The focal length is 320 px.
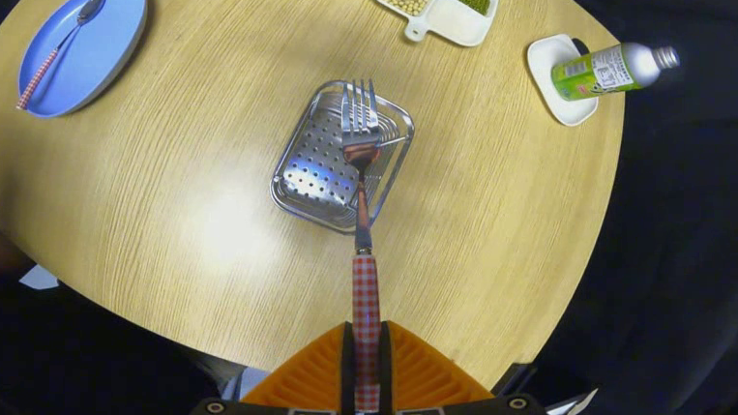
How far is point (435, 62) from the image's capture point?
0.297m

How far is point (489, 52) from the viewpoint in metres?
0.304

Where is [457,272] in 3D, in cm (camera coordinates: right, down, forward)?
(10.0, 8.5, 34.5)

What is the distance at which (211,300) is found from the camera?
0.969 feet

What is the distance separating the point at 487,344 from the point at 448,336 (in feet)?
0.242

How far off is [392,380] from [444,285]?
0.268 meters

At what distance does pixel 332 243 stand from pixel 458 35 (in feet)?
0.951

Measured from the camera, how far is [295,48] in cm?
27.2

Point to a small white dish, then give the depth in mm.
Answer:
(551, 81), 324 mm

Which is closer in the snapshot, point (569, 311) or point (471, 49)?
point (471, 49)

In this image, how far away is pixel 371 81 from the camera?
29.1 centimetres

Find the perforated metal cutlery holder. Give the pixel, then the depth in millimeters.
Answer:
[310,172], 281 millimeters

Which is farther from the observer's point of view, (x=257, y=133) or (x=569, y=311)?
(x=569, y=311)

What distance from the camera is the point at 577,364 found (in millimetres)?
376

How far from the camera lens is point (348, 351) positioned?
115 mm

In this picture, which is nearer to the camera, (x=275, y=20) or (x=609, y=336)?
(x=275, y=20)

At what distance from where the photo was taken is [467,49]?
0.982 ft

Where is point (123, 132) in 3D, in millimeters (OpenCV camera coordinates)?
(-256, -87, 248)

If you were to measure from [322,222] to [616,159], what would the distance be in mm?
426
